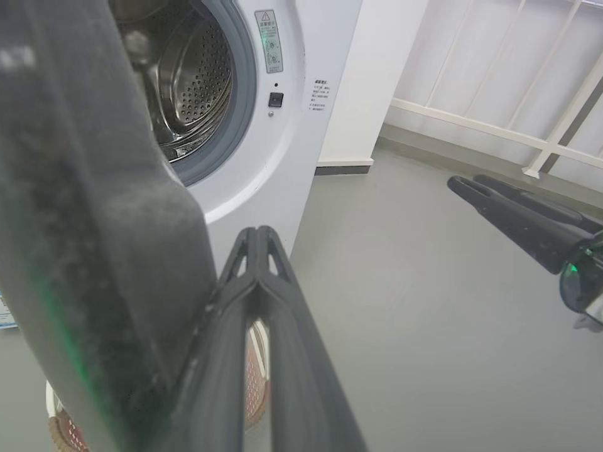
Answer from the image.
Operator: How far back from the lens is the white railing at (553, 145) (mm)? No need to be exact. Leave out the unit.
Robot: 1635
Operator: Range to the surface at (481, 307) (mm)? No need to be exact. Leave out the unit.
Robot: 926
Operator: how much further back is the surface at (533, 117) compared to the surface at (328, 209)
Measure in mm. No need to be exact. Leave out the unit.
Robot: 455
